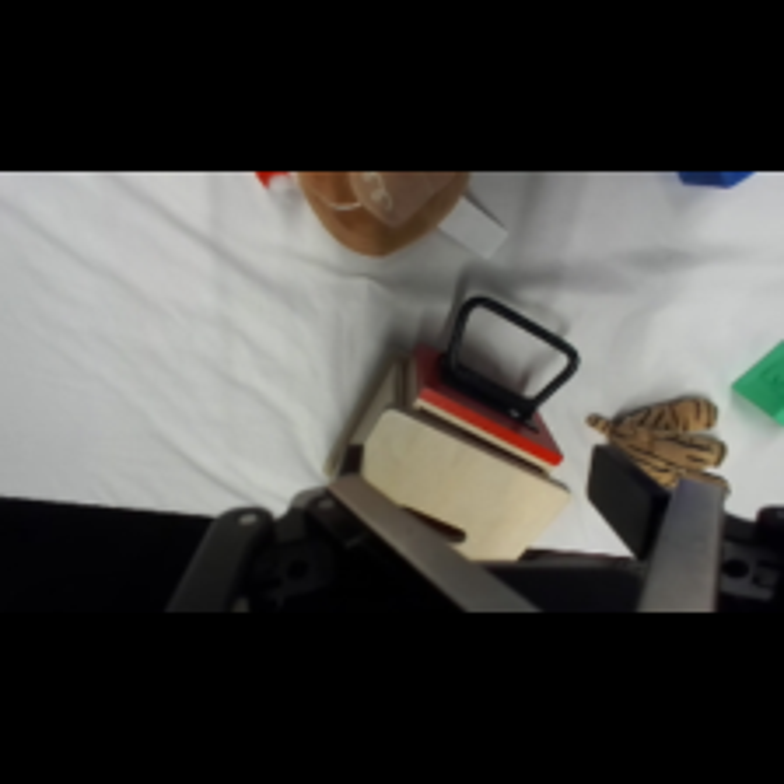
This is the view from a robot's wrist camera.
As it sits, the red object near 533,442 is 0.096m tall.
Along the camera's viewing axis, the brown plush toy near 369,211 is 0.260m out.
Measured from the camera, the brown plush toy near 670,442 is 0.344m away.
